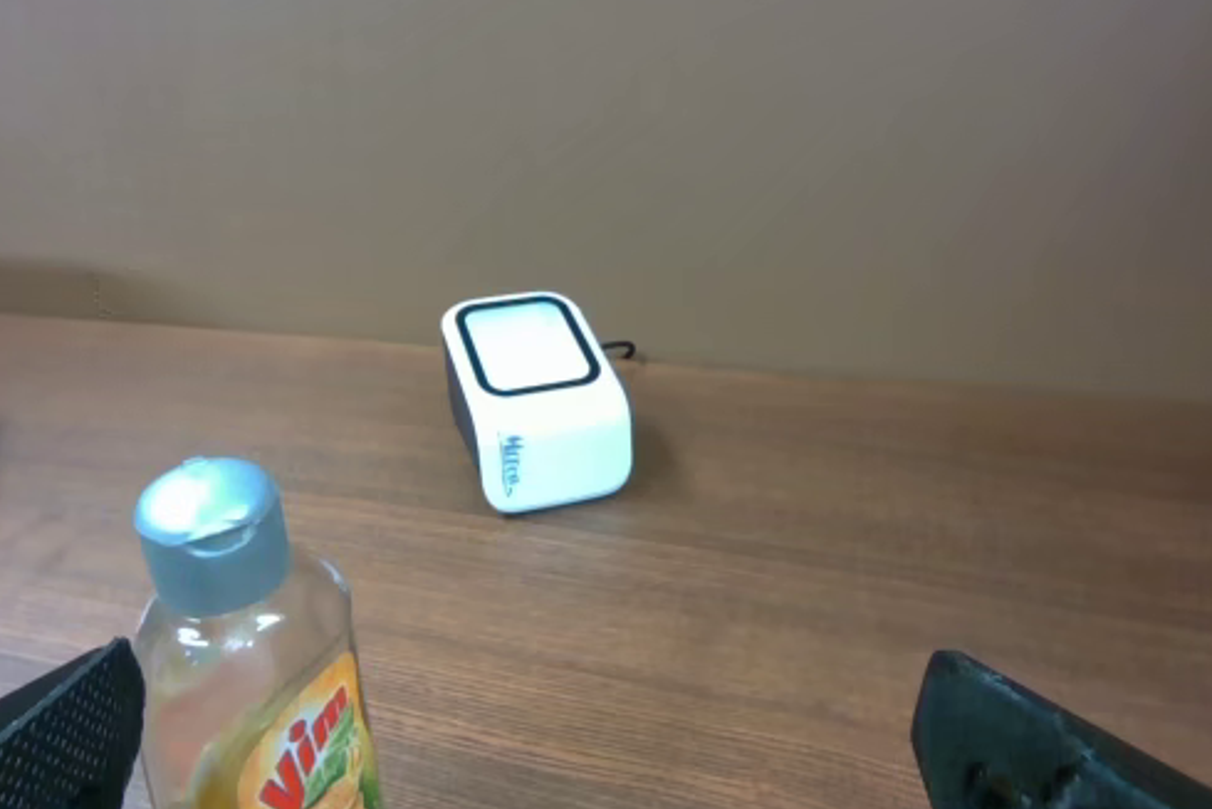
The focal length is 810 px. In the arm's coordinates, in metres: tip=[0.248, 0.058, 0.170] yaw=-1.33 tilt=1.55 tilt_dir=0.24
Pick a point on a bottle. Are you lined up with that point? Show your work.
Bottle: at (258, 755)
Where the gripper would land if it went straight down: below the image
Offset right in the image: about -0.068 m
Offset up in the image: about 0.064 m
Image right, in the arm's axes = (cos(yaw), sin(yaw)) = (cos(-1.33), sin(-1.33)) = (0.238, -0.971)
Image up, in the arm's axes = (-sin(yaw), cos(yaw)) = (0.971, 0.238)
Move = offset right * image right + offset up * image up = -0.068 * (0.238, -0.971) + 0.064 * (0.971, 0.238) = (0.046, 0.081) m
New position = tip + move = (0.248, 0.058) + (0.046, 0.081) = (0.294, 0.139) m
Length of the move = sqrt(0.046^2 + 0.081^2) = 0.093 m
Lined up (within 0.02 m)? 0.093 >= 0.02, so no
